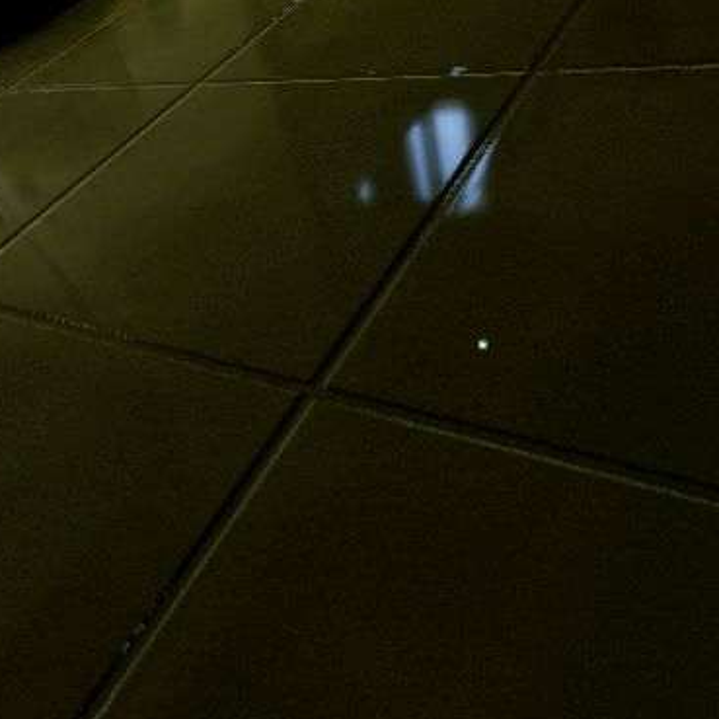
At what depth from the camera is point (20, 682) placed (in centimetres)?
33

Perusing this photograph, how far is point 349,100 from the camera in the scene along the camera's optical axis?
804mm

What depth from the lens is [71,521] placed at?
41 centimetres

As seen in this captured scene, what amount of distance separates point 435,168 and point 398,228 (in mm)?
100

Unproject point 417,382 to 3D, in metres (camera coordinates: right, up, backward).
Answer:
(0.04, -0.02, -0.44)

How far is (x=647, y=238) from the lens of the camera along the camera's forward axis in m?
0.50

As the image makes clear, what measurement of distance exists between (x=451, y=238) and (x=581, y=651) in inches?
14.0

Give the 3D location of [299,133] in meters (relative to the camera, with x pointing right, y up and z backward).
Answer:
(-0.08, 0.26, -0.77)

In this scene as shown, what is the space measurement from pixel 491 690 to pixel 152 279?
1.58 ft

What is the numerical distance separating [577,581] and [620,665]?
4 centimetres

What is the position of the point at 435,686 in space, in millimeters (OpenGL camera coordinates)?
(37, -161, -294)

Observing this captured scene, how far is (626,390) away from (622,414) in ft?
0.06

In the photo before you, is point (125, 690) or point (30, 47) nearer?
point (125, 690)

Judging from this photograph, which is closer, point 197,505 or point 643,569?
point 643,569

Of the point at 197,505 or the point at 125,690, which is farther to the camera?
the point at 197,505

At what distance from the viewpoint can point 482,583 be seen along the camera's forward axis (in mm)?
328

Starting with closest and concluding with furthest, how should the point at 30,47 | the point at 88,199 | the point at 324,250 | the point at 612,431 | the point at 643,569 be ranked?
the point at 643,569 → the point at 612,431 → the point at 324,250 → the point at 88,199 → the point at 30,47

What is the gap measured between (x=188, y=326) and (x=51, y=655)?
29 centimetres

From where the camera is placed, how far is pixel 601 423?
15.3 inches

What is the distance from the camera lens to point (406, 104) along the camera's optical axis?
2.49ft

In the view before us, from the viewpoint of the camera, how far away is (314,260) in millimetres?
576

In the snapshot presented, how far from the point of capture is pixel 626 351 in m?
0.43

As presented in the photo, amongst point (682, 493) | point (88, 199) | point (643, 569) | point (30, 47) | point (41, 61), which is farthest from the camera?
point (30, 47)
